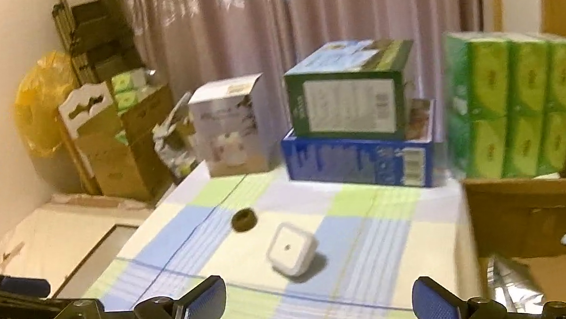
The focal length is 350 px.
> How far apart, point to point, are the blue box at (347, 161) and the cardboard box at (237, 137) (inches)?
It comes to 8.7 in.
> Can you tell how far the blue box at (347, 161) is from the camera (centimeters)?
Roughly 61.0 cm from the viewpoint.
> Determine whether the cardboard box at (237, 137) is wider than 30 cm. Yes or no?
no
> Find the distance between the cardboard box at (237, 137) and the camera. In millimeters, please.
665 mm from the camera.
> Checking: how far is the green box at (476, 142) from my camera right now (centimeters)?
It's about 53.0 cm away.
